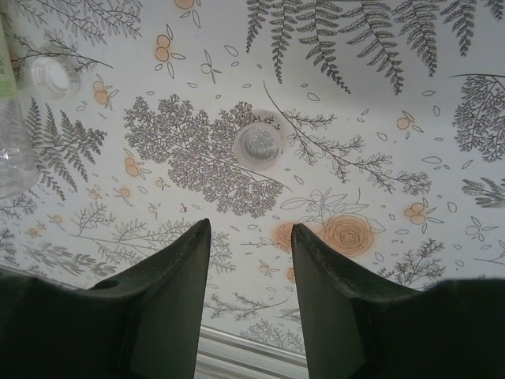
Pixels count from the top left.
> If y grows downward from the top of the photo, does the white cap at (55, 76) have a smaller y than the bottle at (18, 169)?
yes
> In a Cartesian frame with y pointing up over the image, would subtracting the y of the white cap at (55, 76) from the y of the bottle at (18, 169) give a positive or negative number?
negative
